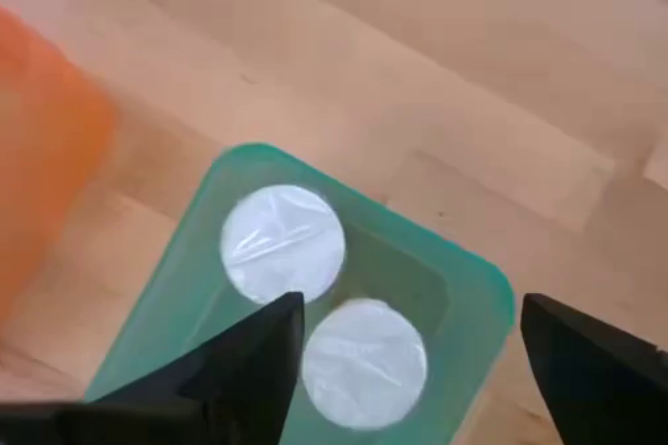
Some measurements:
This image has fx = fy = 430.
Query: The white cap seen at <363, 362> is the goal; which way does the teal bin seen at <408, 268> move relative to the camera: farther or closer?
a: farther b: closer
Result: b
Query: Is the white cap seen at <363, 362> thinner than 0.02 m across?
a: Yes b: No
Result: b
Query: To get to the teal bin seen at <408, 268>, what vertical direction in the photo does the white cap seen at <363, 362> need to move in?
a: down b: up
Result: b
